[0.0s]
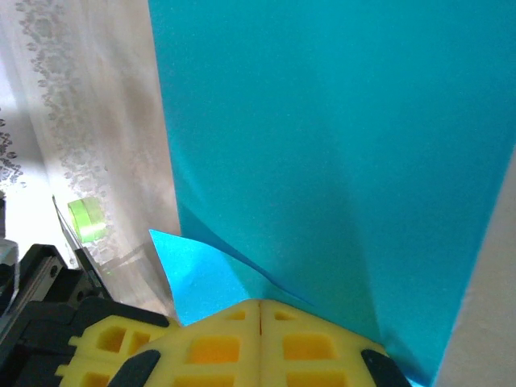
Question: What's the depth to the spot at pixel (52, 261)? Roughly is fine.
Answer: about 159 mm

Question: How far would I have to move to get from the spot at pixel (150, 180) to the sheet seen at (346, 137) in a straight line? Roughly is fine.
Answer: about 111 mm

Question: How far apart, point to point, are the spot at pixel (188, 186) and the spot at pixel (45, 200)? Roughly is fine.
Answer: about 645 mm

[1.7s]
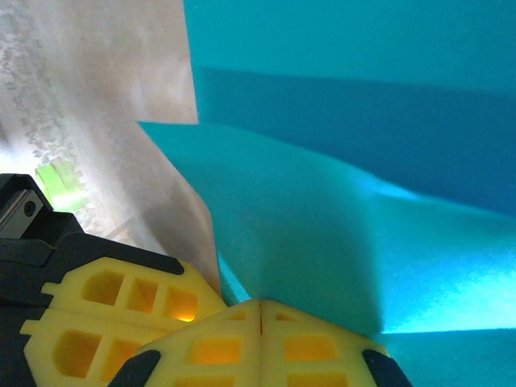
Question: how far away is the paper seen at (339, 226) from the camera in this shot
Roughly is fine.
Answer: about 61 mm

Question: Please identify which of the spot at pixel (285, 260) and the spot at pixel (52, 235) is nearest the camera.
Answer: the spot at pixel (285, 260)

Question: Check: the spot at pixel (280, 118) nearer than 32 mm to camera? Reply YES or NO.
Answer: NO

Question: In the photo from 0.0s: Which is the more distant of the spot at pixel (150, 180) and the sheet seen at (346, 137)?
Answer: the spot at pixel (150, 180)

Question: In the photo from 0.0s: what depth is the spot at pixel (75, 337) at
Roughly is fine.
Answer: about 129 mm

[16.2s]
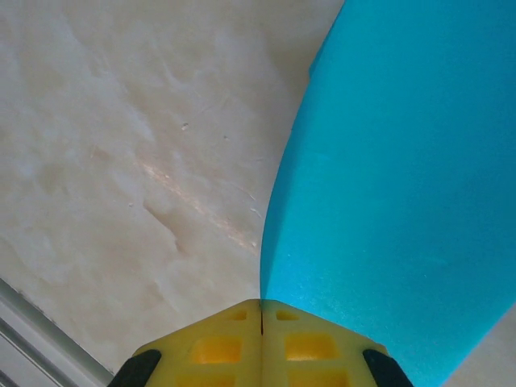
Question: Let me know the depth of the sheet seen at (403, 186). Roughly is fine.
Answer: about 106 mm

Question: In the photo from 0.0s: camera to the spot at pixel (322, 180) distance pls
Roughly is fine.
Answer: about 65 mm

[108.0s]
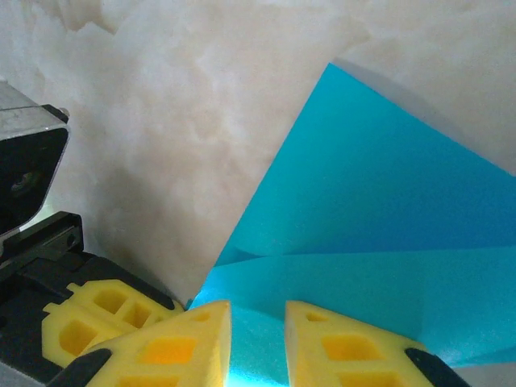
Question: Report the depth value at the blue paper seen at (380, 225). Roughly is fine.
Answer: about 74 mm

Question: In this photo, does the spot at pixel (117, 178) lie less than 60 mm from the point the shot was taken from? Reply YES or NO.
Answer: NO

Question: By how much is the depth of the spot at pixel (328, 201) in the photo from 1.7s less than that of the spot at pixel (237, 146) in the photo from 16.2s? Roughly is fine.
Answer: 59 mm

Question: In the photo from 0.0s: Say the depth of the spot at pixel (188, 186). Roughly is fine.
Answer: about 115 mm

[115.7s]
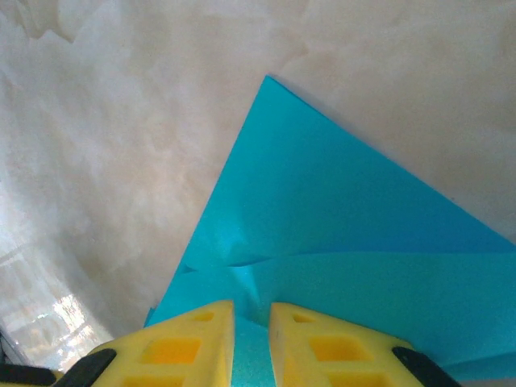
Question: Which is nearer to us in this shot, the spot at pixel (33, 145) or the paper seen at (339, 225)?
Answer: the paper seen at (339, 225)

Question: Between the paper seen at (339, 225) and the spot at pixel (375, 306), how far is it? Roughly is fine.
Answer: about 20 mm

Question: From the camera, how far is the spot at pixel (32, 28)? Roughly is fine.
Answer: about 128 mm

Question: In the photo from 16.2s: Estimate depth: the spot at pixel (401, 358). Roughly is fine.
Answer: about 117 mm

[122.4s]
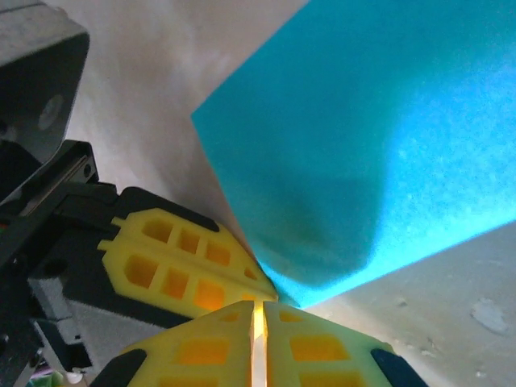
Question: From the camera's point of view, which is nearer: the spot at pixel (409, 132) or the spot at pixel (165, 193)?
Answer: the spot at pixel (409, 132)

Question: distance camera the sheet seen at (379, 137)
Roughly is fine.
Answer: about 77 mm

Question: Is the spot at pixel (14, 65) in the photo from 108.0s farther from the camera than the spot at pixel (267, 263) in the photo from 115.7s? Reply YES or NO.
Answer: YES

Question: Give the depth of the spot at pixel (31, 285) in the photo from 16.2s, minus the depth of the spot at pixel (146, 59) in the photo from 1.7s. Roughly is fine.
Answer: 62 mm

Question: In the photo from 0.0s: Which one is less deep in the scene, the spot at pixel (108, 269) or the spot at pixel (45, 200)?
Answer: the spot at pixel (108, 269)

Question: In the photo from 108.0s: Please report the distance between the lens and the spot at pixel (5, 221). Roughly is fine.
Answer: about 100 mm

